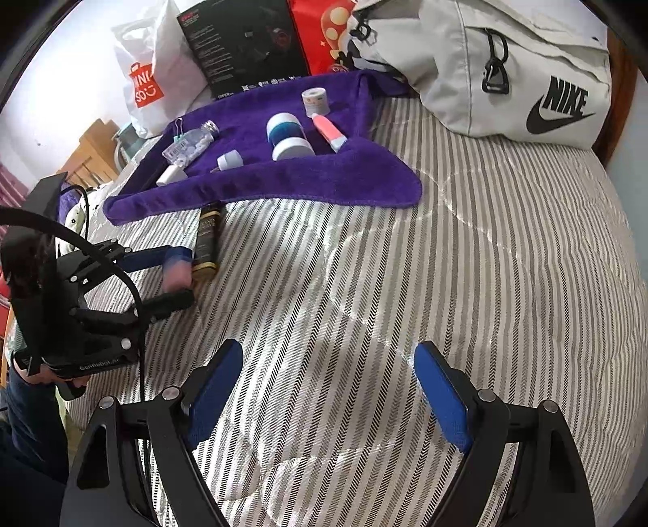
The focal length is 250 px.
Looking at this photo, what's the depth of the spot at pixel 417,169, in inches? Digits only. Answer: 7.6
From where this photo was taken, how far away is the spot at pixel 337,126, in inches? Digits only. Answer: 9.3
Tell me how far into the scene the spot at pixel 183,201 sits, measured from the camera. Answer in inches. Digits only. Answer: 8.6
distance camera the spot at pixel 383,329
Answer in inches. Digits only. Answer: 5.6
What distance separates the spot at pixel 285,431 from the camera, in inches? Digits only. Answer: 4.9
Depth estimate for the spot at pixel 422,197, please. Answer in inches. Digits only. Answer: 7.0
